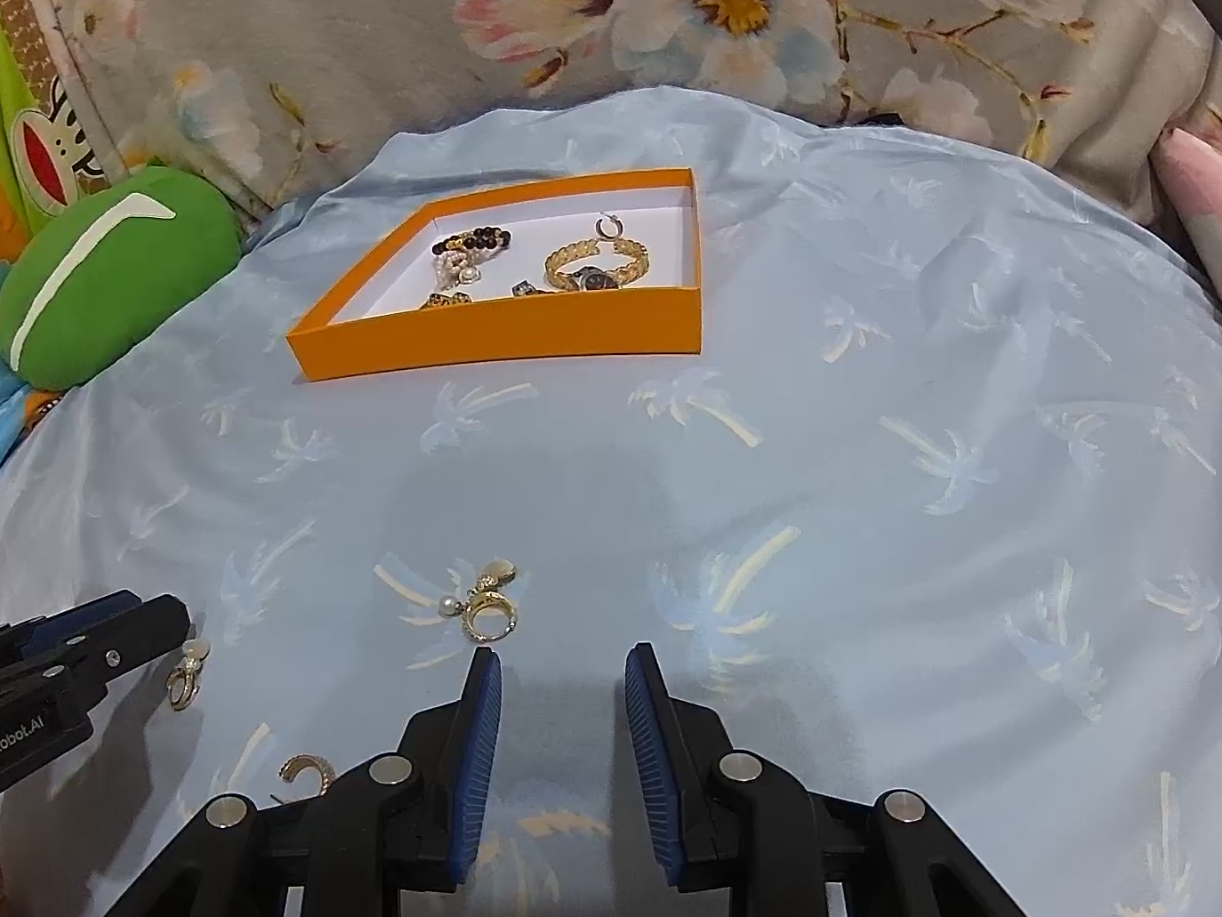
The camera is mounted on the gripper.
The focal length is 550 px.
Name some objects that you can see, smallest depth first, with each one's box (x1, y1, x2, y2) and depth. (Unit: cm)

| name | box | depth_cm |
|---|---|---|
| gold hoop earring | [270, 753, 337, 804] | 12.8 |
| gold ring | [165, 665, 197, 712] | 15.3 |
| orange box | [287, 168, 702, 381] | 23.4 |
| gold bracelet | [544, 214, 650, 292] | 23.7 |
| black beaded bracelet | [432, 227, 511, 255] | 33.0 |

